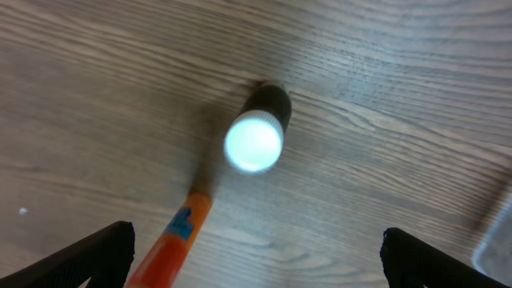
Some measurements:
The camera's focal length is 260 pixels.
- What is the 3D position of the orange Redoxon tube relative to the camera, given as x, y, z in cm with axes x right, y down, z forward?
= (-6.9, 8.9, 17.6)
